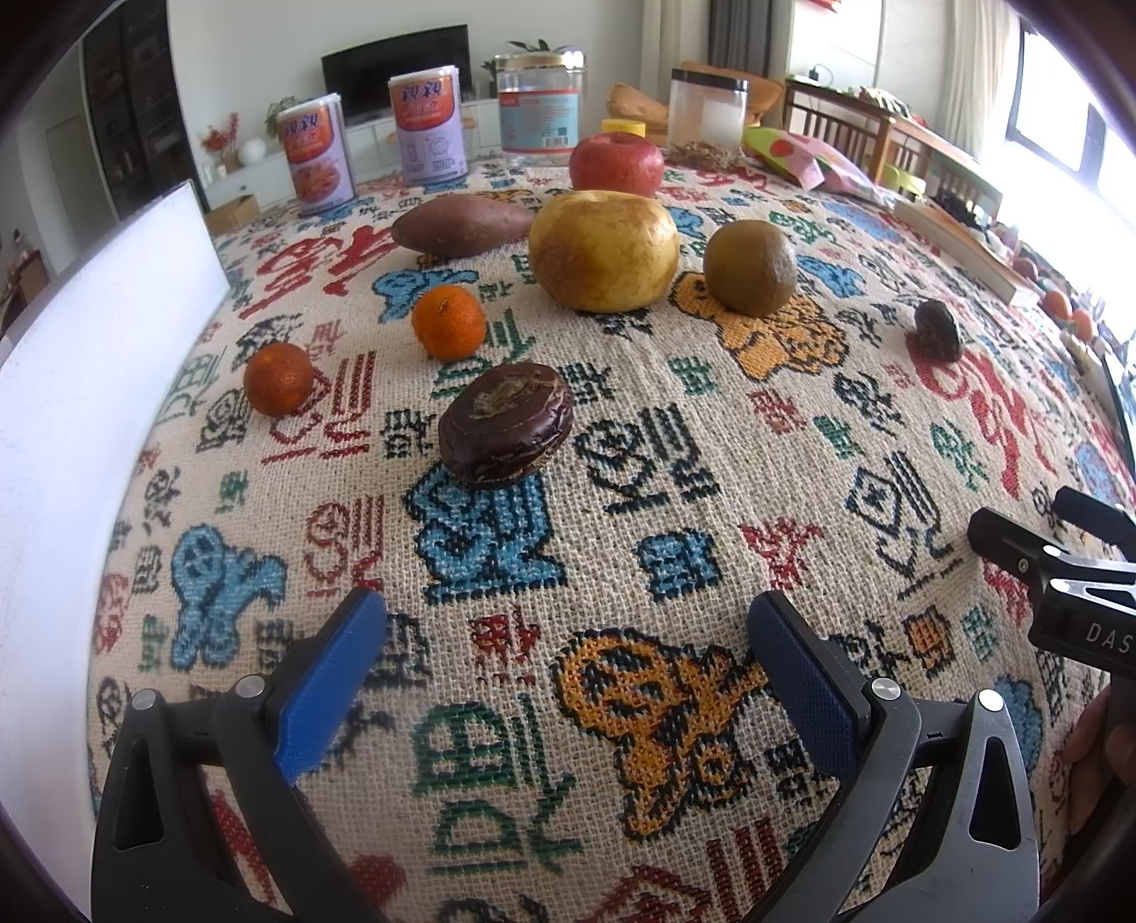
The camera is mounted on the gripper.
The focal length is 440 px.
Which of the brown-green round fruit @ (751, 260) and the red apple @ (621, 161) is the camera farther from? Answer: the red apple
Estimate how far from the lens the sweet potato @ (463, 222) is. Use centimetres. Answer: 20.5 cm
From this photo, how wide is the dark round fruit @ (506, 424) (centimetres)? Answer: 4.1 cm
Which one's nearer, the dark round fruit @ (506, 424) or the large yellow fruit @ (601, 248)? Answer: the dark round fruit
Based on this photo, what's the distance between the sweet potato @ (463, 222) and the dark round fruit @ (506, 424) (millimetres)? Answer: 154 mm
